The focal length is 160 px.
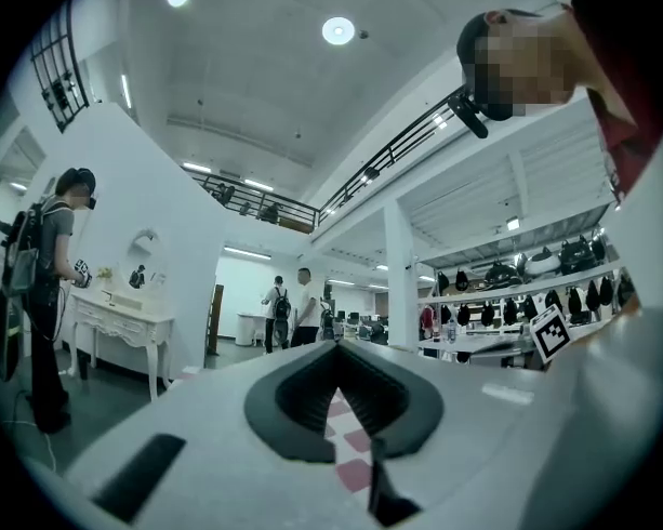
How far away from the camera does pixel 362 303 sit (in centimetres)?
632.1

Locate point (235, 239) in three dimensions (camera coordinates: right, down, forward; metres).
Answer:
(-2.348, -0.617, 3.645)

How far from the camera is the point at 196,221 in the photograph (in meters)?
1.51

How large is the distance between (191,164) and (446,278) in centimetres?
867.2

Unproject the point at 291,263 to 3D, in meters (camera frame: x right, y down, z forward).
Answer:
(-1.197, -0.048, 4.826)

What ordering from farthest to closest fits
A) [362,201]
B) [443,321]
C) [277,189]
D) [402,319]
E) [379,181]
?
[277,189] → [362,201] → [379,181] → [443,321] → [402,319]

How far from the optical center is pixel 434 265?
69.35 inches

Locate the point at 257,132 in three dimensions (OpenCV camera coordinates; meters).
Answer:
(-2.350, -4.228, 4.113)

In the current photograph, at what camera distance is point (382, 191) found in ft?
6.89

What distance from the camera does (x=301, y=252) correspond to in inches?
169.30

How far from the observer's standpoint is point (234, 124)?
12.243 ft

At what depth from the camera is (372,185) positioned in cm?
217.3

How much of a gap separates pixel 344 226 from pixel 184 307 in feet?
8.27

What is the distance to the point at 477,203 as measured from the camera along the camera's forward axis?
196.7 cm

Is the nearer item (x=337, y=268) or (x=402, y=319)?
(x=402, y=319)

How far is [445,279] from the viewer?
184.1cm

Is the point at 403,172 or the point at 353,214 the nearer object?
the point at 403,172

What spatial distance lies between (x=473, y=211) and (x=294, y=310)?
15.381ft

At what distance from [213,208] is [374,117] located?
370.9 centimetres

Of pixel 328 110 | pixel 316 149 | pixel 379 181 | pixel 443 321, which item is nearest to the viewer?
pixel 443 321

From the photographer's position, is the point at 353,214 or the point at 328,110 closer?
the point at 353,214

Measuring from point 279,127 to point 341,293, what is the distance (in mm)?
6059

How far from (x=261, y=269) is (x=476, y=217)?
5054mm
